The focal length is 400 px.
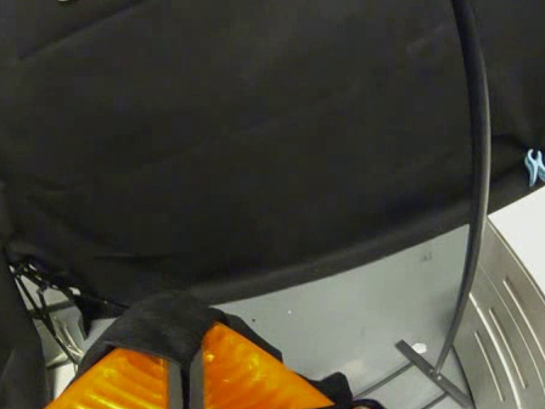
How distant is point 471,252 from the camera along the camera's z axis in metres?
0.467

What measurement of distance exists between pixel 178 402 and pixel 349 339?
1.239m

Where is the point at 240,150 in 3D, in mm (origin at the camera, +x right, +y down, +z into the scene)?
(-76, -146, 919)

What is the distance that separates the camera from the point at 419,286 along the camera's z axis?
4.162 feet

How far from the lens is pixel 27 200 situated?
0.913 metres

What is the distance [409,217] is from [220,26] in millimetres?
894

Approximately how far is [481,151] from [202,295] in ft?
3.816

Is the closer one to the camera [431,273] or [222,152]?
[222,152]

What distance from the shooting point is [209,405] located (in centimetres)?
9.7

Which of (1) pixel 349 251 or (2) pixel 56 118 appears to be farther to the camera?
(1) pixel 349 251

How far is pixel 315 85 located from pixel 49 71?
0.598m

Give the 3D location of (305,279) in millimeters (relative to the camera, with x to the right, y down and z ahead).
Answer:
(128, 305, 1372)

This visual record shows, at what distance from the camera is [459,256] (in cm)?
128.9

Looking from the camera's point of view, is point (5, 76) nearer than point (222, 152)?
Yes

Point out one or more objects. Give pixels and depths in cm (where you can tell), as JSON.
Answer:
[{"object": "thin dark rack pole", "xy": [470, 52], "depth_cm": 28.2}, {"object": "black garment", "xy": [156, 317]}]

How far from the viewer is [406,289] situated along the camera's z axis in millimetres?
1281

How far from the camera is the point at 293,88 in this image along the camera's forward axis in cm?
83.1

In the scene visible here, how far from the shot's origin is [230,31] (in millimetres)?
712
